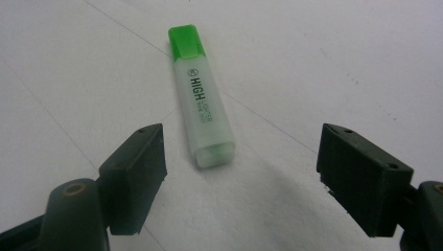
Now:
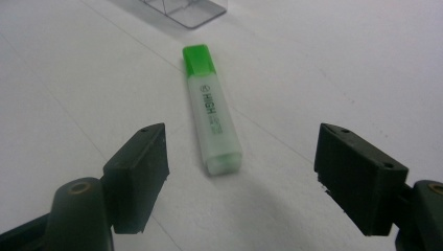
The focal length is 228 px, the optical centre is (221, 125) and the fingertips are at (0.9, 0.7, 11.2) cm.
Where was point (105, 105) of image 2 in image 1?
[83, 94]
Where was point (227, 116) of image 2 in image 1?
[218, 102]
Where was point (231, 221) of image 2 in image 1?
[224, 219]
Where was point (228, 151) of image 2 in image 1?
[219, 140]
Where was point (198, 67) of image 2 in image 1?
[185, 50]
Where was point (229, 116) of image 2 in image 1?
[220, 102]
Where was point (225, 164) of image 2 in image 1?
[216, 156]
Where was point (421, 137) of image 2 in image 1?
[433, 119]
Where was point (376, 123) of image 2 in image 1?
[383, 106]
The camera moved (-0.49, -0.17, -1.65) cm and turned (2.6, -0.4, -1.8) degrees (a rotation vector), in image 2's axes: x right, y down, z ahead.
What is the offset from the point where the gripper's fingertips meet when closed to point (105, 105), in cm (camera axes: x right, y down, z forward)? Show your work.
In image 1: (83, 94)
Lens distortion: small
With the camera's turn undone = (83, 94) rotated by (-2.6, 0.4, 1.8) degrees = (87, 100)
Parallax in x = 87 - 105 = -18 px
Pixels from centre = 87 - 221 = -134 px
Depth = (focal length * move right - pixels from centre * move ahead) / parallax = (228 * (-0.49) - (-134) * (-1.65)) / (-18) = (-111.72 - 221.1) / (-18) = -332.82 / (-18) = 18.5 cm
Right of the camera = (x - centre x) * depth / focal length = (105 - 221) * 18.5 / 228 = -9.4 cm
Down from the camera = (y - centre y) * depth / focal length = (105 - 125) * 18.5 / 228 = -1.6 cm
From the fingertips = (right, down, depth) - fingertips = (-9.4, -1.6, 18.5) - (0.9, 0.7, 11.2) = (-10.3, -2.3, 7.3) cm
Between the fingers? no
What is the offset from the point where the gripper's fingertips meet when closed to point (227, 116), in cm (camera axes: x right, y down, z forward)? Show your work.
In image 1: (218, 102)
Lens distortion: small
With the camera's turn undone = (218, 102) rotated by (-2.6, 0.4, 1.8) degrees = (220, 112)
Parallax in x = 220 - 227 = -7 px, too small to triangulate
Depth by eye ≈ 15.8 cm
Right of the camera = (x - centre x) * depth / focal length = (227 - 221) * 15.8 / 228 = 0.4 cm
Down from the camera = (y - centre y) * depth / focal length = (116 - 125) * 15.8 / 228 = -0.6 cm
From the fingertips = (right, down, depth) - fingertips = (0.4, -0.6, 15.8) - (0.9, 0.7, 11.2) = (-0.5, -1.3, 4.6) cm
Between the fingers? no
